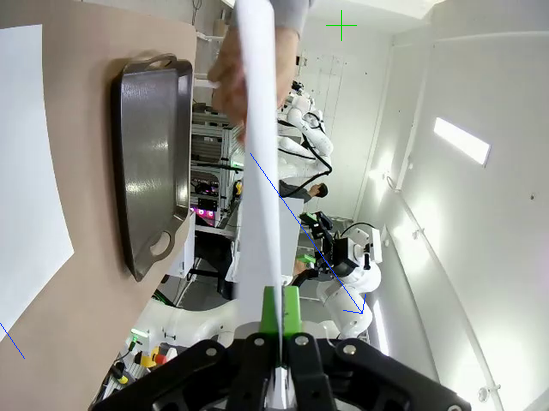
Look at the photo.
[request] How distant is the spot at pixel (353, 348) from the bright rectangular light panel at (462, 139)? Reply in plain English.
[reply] 2.95 meters
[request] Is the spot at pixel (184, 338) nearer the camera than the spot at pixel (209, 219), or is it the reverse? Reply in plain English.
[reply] The spot at pixel (184, 338), it seems.
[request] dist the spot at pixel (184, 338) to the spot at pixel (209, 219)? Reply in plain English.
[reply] approx 2.01 meters
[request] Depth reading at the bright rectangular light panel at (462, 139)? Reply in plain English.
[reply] 2.41 meters, roughly.
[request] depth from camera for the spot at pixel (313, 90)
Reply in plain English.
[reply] Estimated at 5.00 meters.
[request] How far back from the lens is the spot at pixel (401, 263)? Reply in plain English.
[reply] About 3.47 meters from the camera.
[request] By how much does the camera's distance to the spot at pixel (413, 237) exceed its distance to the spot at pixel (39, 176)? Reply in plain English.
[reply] 2.95 meters, approximately.
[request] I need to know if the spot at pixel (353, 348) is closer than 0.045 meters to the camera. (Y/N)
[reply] N.
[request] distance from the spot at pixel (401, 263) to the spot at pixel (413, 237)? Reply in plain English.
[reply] Best guess: 0.42 meters.
